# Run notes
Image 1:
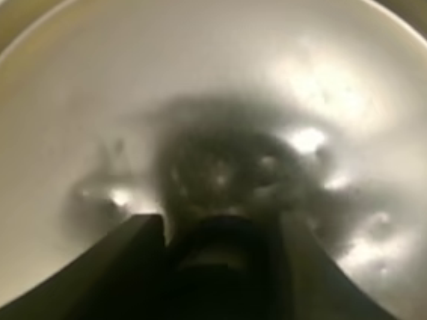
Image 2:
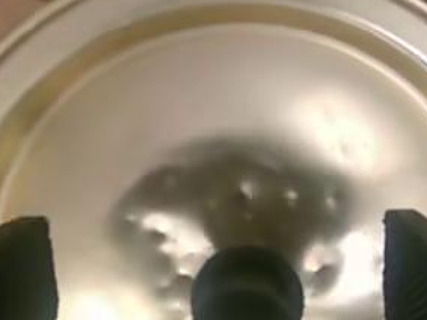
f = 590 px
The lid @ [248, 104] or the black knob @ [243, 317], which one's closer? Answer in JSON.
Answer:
{"result": "black knob"}
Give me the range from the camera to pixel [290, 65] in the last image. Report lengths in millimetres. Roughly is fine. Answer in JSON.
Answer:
{"result_mm": 146}
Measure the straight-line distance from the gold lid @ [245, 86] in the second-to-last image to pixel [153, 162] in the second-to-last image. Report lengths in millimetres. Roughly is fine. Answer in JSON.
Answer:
{"result_mm": 28}
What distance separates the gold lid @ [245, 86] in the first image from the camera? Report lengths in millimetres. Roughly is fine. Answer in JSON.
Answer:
{"result_mm": 135}
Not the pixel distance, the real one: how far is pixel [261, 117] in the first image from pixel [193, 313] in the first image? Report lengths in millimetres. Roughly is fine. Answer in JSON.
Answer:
{"result_mm": 46}
